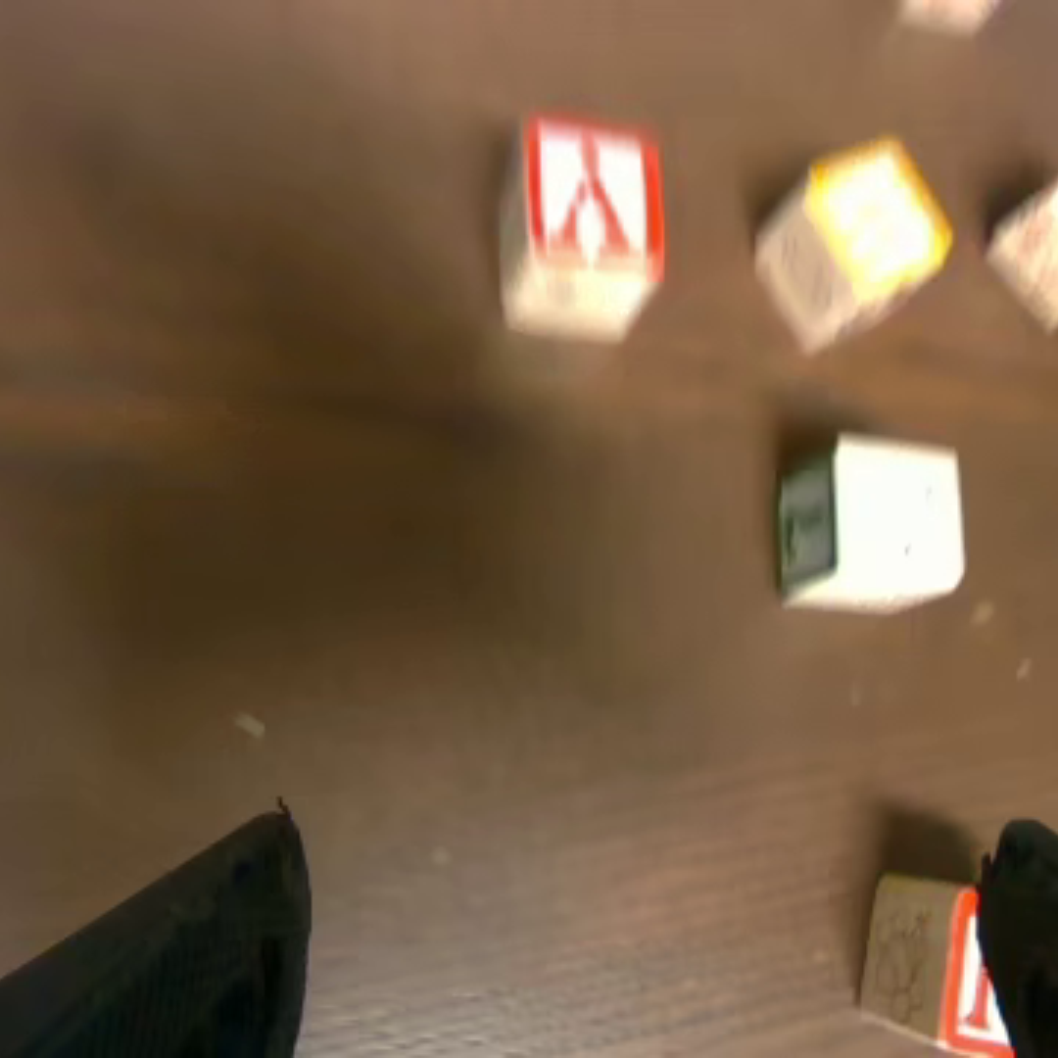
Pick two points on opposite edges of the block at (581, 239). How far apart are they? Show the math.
Actual size ≈ 4.7 cm
Edge pixels: (581, 121), (581, 339)
Size in the image = 339 - 121 = 218 px
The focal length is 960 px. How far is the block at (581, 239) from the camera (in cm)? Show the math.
Distance = focal length · actual size / size in the image = 960 · 4.7 / 218 = 20.7 cm
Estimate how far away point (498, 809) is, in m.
0.192
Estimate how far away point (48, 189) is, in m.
0.189
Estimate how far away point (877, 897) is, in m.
0.214
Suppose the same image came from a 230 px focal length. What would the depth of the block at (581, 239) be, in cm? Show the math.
Distance = focal length · actual size / size in the image = 230 · 4.7 / 218 = 5.0 cm
